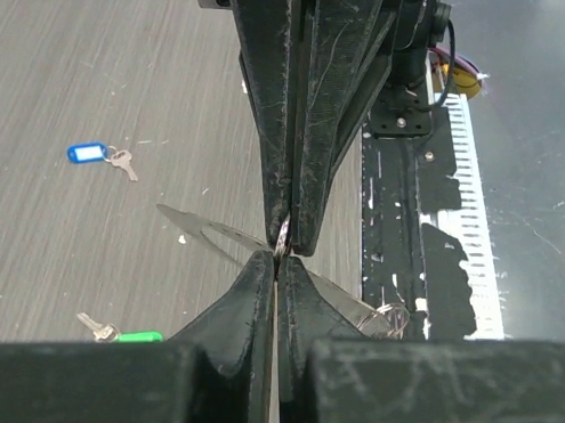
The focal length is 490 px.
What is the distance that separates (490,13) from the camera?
26.91 inches

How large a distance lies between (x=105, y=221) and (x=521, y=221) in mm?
446

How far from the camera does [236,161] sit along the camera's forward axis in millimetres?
581

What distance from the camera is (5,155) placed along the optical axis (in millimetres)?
616

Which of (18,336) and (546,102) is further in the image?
(546,102)

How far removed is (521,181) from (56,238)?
513 mm

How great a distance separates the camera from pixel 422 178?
54.5 cm

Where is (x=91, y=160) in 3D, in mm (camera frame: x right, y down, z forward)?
(-233, -63, 599)

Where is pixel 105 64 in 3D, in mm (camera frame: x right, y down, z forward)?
(-251, -209, 693)

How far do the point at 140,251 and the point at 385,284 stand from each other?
257 mm

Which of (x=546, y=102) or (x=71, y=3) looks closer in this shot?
(x=546, y=102)

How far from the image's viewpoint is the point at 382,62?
16.8cm

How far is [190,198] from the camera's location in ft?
1.832

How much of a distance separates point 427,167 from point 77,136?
0.432 meters

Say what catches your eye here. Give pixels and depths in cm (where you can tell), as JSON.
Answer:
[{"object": "green-headed key", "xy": [128, 335]}, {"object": "blue-headed key", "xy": [96, 154], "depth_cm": 59.7}]

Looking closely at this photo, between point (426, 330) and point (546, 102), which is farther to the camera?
point (546, 102)

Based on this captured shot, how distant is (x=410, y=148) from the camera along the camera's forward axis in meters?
0.569

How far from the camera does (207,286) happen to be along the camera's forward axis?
0.500 m
